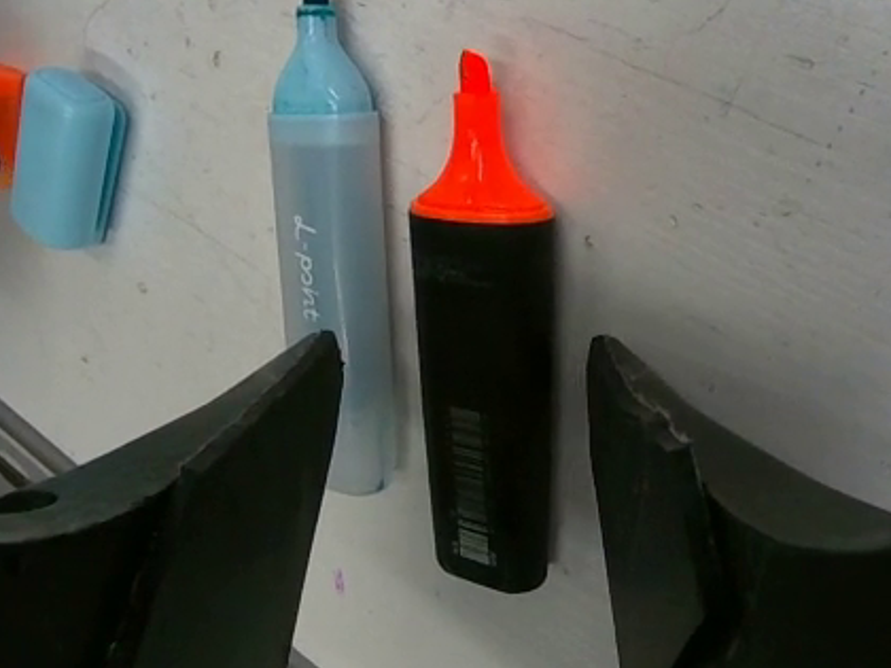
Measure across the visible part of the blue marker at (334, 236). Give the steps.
Actual size ≈ 2.1 cm
Edges: (278, 240), (382, 234)
Size in pixels = sqrt((382 - 278)^2 + (240 - 234)^2) = 104 px
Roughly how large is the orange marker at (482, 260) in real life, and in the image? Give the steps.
Actual size ≈ 9.8 cm
Edges: (482, 58), (482, 584)
Size in pixels = 584 - 58 = 526 px
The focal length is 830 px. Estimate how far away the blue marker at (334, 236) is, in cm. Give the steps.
Distance from the camera = focal length * actual size / size in pixels = 830 * 2.1 / 104 = 16.8 cm
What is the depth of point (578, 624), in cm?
16.5
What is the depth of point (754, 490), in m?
0.082
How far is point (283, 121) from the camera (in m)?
0.159
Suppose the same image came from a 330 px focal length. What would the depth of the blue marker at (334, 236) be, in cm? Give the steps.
Distance from the camera = focal length * actual size / size in pixels = 330 * 2.1 / 104 = 6.7 cm
